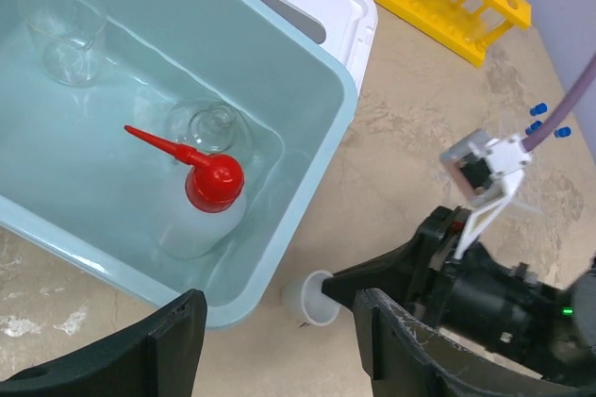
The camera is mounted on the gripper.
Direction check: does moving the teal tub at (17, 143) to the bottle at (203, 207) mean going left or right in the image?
right
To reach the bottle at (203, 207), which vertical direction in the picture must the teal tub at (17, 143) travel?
down
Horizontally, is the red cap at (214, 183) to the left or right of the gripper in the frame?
left
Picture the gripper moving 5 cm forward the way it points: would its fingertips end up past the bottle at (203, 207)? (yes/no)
no
